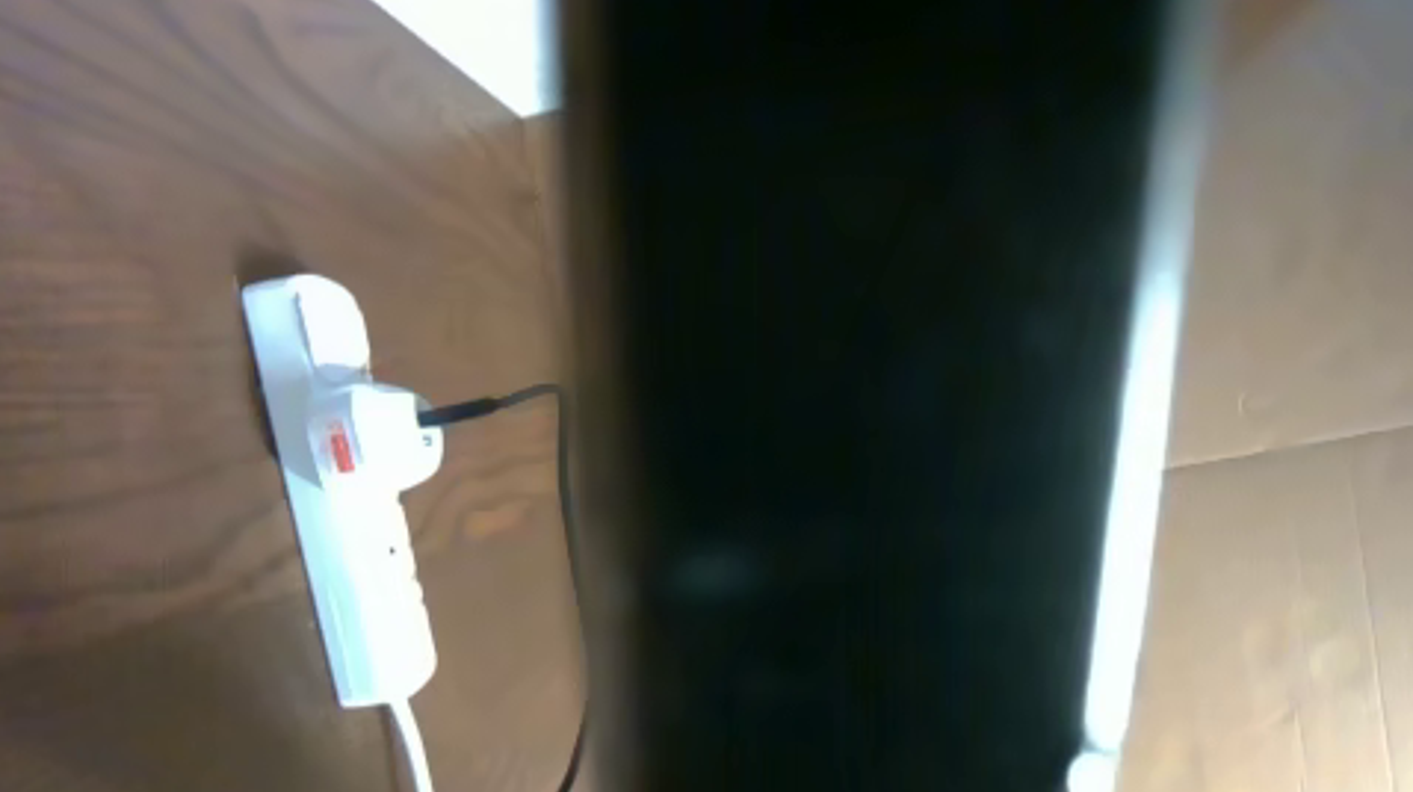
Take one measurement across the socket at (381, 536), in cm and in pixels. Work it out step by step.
True size ~ 20.1 cm
Edges: (318, 277), (419, 687)
Size in the image = sqrt((419 - 318)**2 + (687 - 277)**2) = 422 px
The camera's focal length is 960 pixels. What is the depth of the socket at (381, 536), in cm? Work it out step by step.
Distance = focal length * true size / size in the image = 960 * 20.1 / 422 = 45.7 cm
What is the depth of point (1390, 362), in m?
0.777
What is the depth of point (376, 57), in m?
0.594
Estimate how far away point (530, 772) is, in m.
0.643
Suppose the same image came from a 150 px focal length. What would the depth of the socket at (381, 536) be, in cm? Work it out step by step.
Distance = focal length * true size / size in the image = 150 * 20.1 / 422 = 7.1 cm
